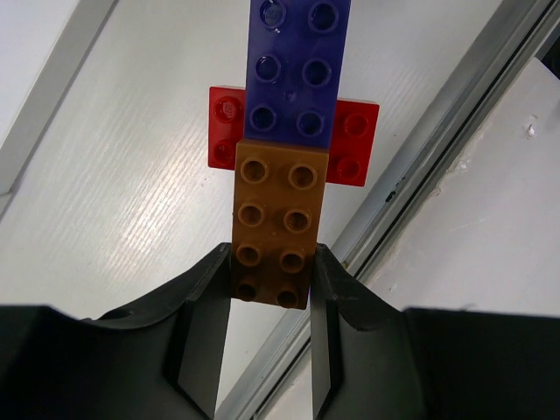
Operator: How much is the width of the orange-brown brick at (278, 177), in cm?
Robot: 3.0 centimetres.
